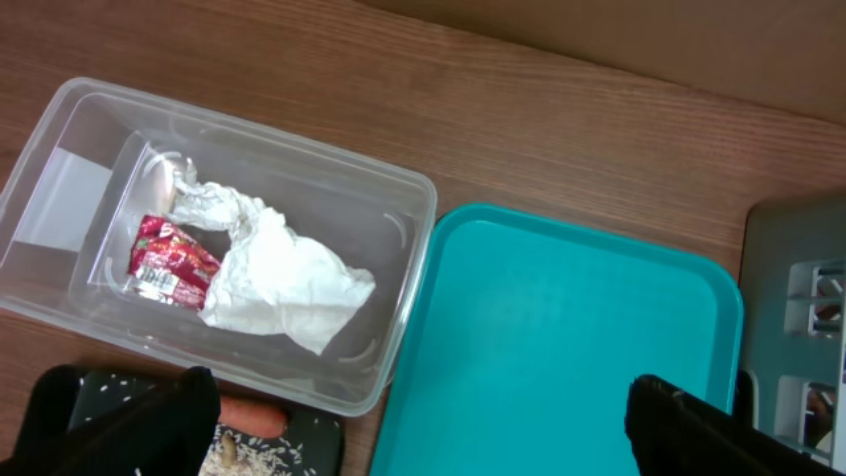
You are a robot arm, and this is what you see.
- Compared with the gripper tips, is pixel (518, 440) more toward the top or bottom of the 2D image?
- bottom
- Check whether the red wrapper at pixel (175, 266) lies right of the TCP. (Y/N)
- N
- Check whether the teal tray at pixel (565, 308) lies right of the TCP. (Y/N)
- Y
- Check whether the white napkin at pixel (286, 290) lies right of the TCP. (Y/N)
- N
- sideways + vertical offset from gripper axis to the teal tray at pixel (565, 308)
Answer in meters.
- right: 0.135 m; down: 0.170 m
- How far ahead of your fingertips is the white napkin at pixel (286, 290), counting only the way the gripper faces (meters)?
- 0.247 m
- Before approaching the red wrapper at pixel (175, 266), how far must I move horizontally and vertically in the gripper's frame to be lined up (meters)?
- left: 0.224 m; down: 0.119 m
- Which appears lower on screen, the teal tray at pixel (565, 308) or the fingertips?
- the fingertips
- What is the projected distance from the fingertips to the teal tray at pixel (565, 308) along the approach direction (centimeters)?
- 27.1 cm
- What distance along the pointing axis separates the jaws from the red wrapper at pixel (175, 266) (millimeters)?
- 263 mm
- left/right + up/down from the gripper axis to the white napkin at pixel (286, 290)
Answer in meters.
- left: 0.121 m; down: 0.133 m
